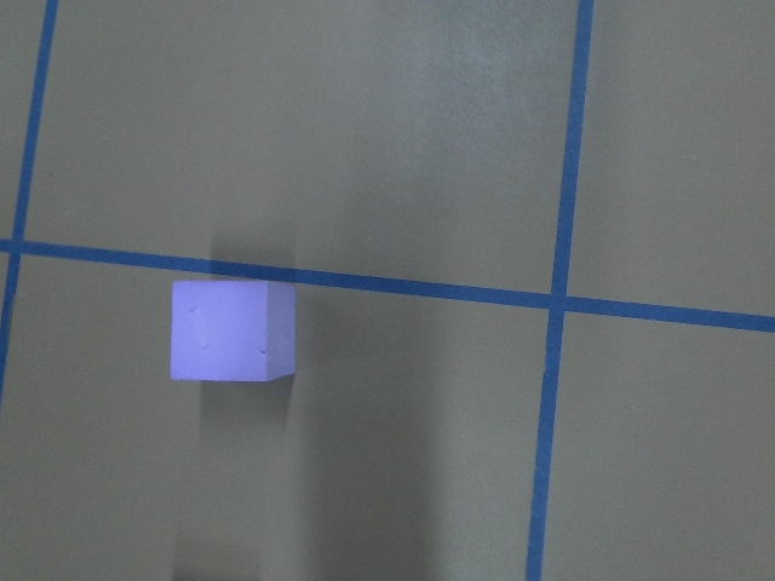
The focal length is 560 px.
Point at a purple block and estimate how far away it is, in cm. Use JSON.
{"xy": [233, 326], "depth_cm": 35.2}
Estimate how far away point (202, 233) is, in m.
0.42
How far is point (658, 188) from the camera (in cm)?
38.4
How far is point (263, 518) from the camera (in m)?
0.40
